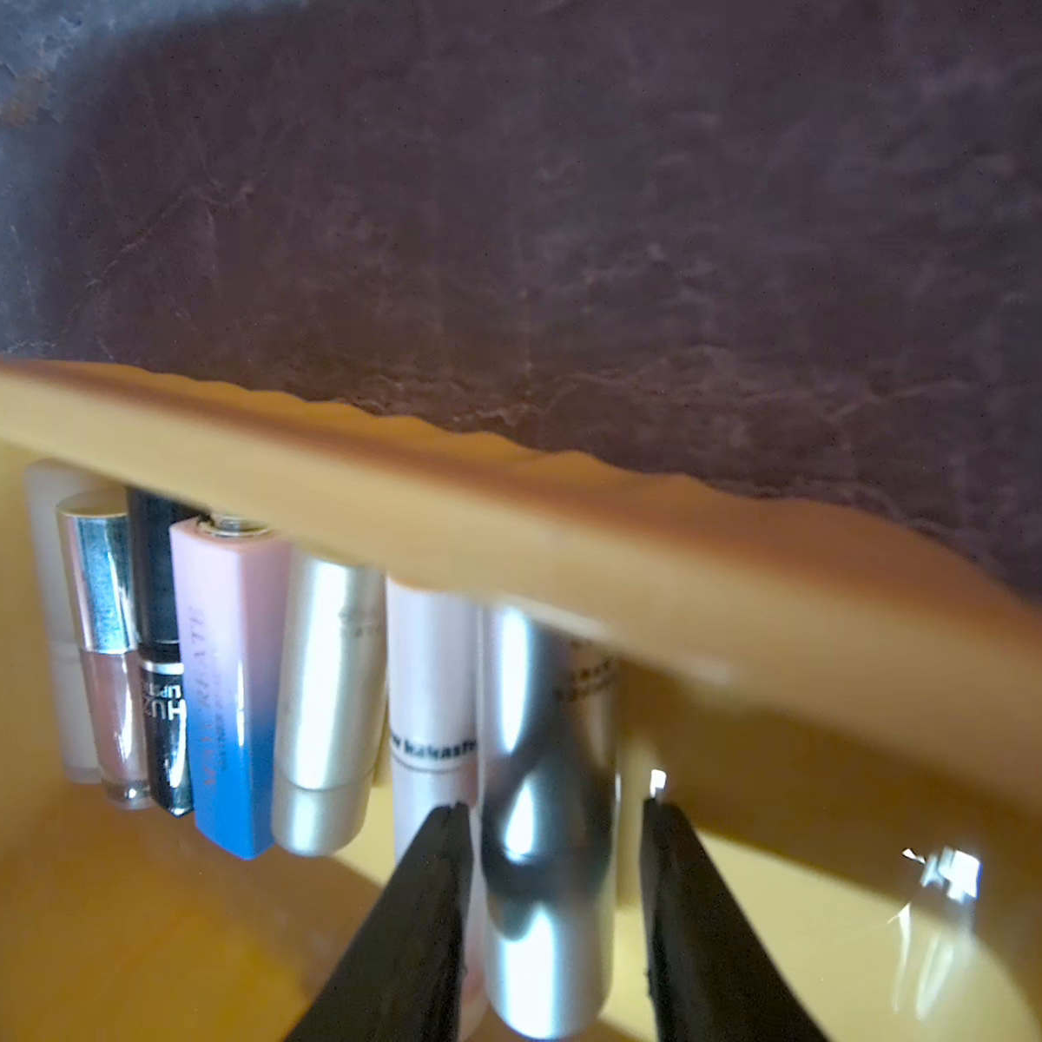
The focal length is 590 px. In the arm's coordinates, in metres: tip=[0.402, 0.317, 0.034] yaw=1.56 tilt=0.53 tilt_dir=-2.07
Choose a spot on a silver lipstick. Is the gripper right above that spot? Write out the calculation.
Silver lipstick: at (544, 939)
Spot straight below the gripper: (551, 843)
Error right in the picture ~ 0.002 m
Error up in the picture ~ -0.010 m
Picture right, in the arm's axes = (cos(yaw), sin(yaw)) = (cos(1.56), sin(1.56)) = (0.011, 1.000)
Picture up, in the arm's axes = (-sin(yaw), cos(yaw)) = (-1.000, 0.011)
Move = error right * picture right + error up * picture up = 0.002 * (0.011, 1.000) + (-0.010) * (-1.000, 0.011) = (0.010, 0.002) m
Target = tip + move = (0.402, 0.317) + (0.010, 0.002) = (0.412, 0.319) m
Length of the move = sqrt(0.010**2 + 0.002**2) = 0.010 m
Lined up (within 0.02 m)? 0.010 < 0.02, so yes
